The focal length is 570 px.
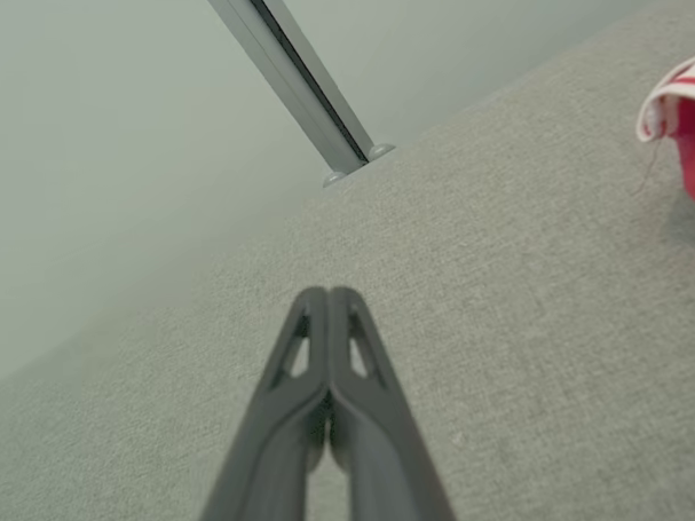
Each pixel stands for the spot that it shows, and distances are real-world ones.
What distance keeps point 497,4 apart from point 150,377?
1.743 ft

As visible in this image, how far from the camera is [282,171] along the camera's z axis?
73.2 cm

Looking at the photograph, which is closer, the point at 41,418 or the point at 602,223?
the point at 602,223

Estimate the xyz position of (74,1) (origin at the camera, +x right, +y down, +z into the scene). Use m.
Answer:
(-0.301, -0.286, 0.613)

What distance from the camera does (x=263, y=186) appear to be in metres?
0.74

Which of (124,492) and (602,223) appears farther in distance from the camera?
(124,492)

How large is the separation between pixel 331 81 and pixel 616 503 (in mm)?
596

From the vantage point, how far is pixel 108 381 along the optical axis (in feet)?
1.29

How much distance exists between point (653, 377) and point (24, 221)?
798mm

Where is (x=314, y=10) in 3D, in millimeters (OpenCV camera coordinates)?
(-38, -278, 629)

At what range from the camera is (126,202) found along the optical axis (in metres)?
0.75

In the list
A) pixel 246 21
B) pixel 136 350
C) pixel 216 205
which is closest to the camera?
pixel 136 350

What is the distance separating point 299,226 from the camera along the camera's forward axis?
39.7 centimetres

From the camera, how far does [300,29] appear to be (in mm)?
639

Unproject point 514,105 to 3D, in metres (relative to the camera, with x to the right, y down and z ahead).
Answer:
(0.105, -0.098, 0.360)

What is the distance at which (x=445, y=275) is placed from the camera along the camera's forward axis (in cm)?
26.1

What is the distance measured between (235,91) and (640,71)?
484 millimetres

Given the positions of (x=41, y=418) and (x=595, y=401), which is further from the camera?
(x=41, y=418)

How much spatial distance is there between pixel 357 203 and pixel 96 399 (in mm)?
227

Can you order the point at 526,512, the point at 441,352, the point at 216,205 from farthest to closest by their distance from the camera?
the point at 216,205
the point at 441,352
the point at 526,512

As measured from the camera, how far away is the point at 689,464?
15.4 cm

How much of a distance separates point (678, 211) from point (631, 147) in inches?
2.03

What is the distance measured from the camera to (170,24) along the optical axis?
0.63m
